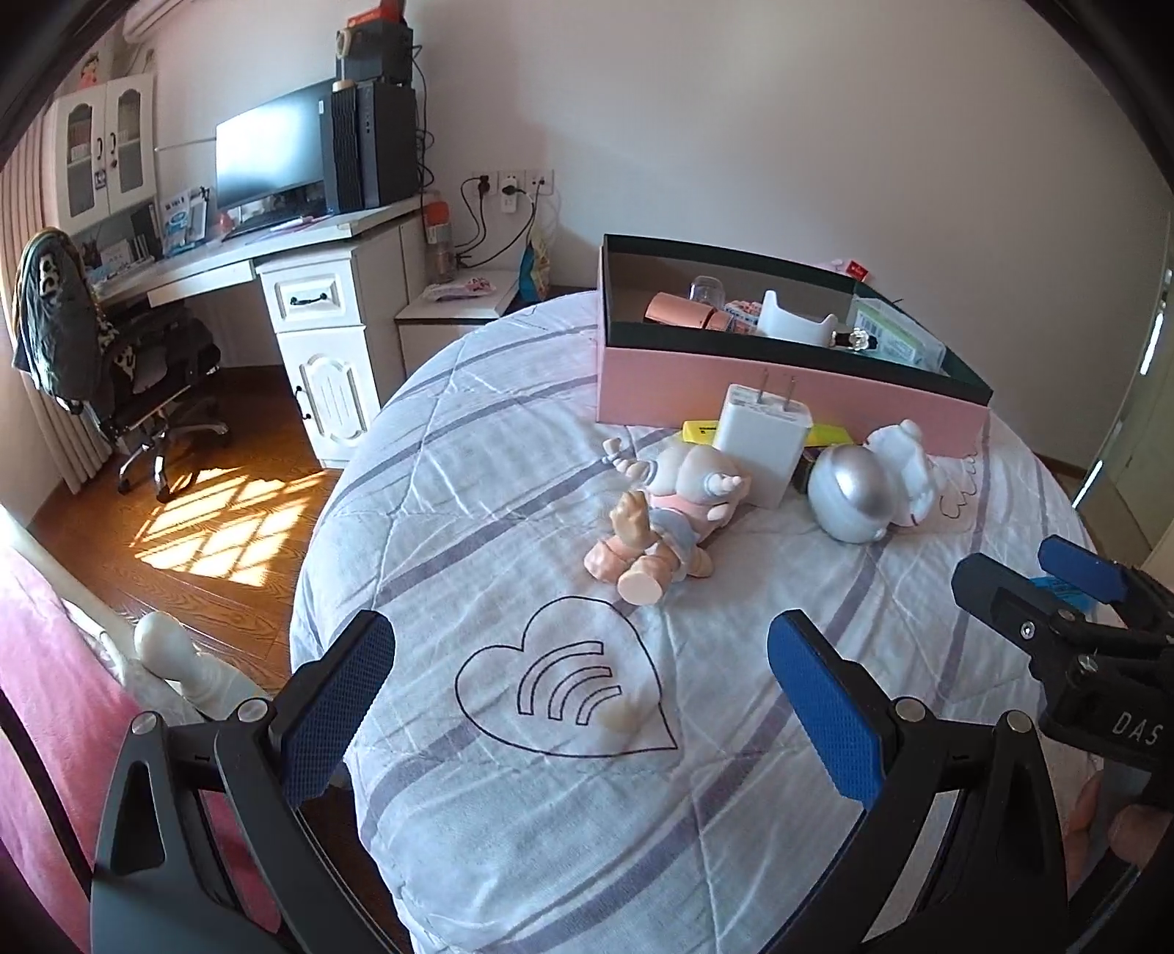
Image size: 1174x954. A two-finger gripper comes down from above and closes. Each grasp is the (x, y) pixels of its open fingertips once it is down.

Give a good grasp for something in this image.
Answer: [[661, 445], [774, 534]]

